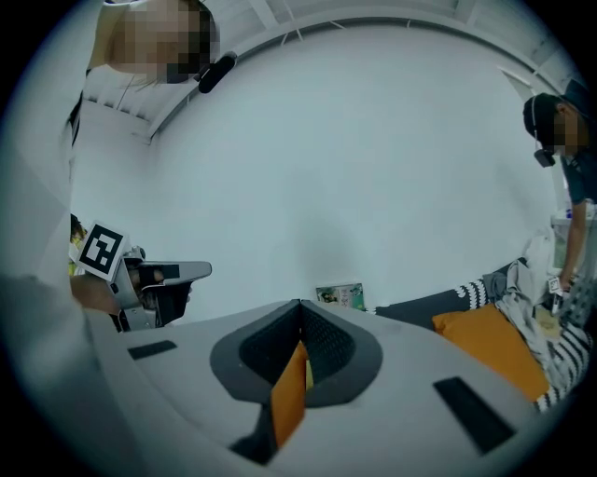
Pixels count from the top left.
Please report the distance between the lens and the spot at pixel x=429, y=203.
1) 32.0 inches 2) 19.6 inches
2)

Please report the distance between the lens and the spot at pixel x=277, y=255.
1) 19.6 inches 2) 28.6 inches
2)

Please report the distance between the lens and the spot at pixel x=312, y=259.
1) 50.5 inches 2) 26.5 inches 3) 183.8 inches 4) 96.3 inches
2)

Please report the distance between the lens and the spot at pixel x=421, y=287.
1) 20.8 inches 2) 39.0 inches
1)

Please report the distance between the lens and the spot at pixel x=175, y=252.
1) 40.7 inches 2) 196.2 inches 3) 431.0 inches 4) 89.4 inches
1)

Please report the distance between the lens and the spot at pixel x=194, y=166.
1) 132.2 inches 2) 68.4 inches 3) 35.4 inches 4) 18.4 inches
3)

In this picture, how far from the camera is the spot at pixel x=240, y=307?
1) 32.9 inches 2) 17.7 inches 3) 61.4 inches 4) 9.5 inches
1)

